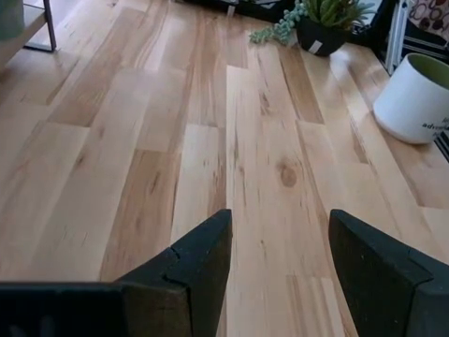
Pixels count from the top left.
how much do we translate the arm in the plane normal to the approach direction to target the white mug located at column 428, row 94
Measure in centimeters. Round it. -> right: 20 / up: 2
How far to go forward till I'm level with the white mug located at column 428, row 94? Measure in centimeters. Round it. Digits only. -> 28
